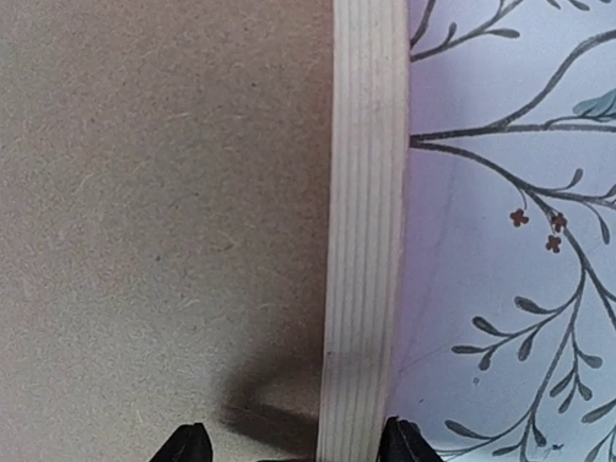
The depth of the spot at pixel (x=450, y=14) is 0.084m.
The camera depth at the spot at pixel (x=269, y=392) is 0.110m.
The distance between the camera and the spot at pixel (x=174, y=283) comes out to 0.113m.
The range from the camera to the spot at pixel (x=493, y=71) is 0.084m.
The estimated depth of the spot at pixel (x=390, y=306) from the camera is 0.089m.
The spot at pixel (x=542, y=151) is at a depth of 0.084m.
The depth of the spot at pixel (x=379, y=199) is 0.088m.
